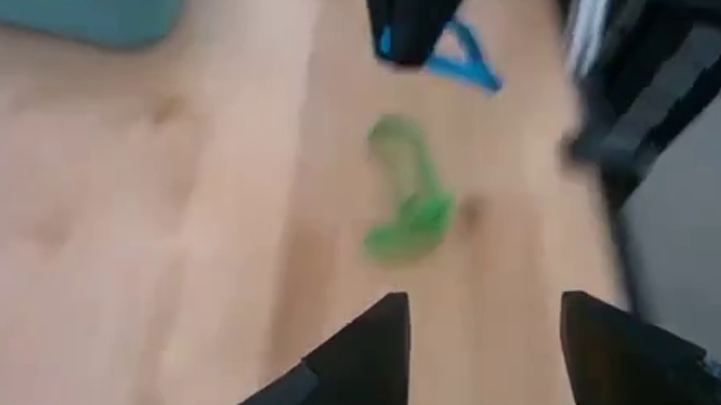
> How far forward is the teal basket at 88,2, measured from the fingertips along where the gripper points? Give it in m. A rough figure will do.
0.19 m
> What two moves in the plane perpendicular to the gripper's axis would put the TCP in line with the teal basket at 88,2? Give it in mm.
left 184 mm, up 73 mm
